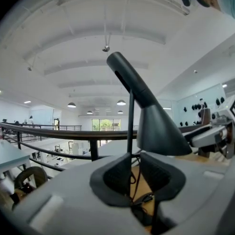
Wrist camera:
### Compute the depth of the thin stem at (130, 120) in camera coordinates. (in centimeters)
15 cm

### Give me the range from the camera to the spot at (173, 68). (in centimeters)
131 cm

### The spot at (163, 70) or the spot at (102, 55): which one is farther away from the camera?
the spot at (102, 55)

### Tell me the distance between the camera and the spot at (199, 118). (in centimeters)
189 cm

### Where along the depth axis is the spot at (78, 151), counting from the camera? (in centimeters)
673 cm

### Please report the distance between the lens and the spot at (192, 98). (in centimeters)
217 cm

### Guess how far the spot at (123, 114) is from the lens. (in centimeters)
714 cm

